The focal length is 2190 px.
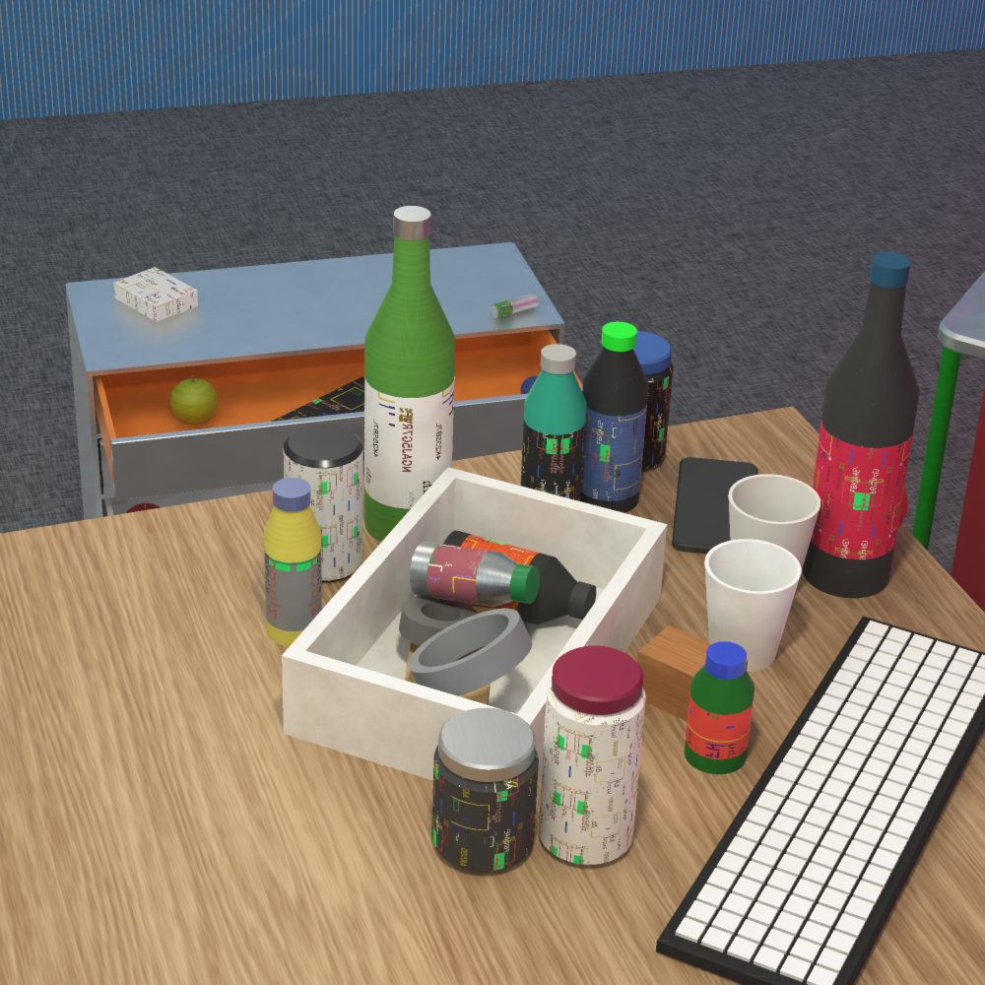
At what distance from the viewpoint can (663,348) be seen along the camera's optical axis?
1.978m

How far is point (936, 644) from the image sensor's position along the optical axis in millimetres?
1781

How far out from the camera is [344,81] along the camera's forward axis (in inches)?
200.14

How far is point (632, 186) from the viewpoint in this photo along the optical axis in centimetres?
472.4

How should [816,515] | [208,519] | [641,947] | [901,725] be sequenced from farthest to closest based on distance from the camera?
[208,519] → [816,515] → [901,725] → [641,947]

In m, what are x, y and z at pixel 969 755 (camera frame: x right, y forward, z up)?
(0.367, 1.681, -0.203)

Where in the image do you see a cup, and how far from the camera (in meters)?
(750, 596), 1.716 meters

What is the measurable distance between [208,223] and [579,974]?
3.215 m

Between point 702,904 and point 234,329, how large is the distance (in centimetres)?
171.5

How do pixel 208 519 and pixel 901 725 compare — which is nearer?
pixel 901 725

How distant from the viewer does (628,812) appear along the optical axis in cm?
155.3

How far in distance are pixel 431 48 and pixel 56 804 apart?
372.0 centimetres

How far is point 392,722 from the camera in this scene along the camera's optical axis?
1629mm

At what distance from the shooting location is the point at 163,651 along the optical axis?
5.792 ft

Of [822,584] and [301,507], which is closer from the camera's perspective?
[301,507]

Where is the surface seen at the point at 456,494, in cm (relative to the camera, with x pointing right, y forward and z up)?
(-3.1, 187.0, -0.2)

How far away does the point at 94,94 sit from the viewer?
4.937 meters

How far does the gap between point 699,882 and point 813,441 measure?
65.0 cm
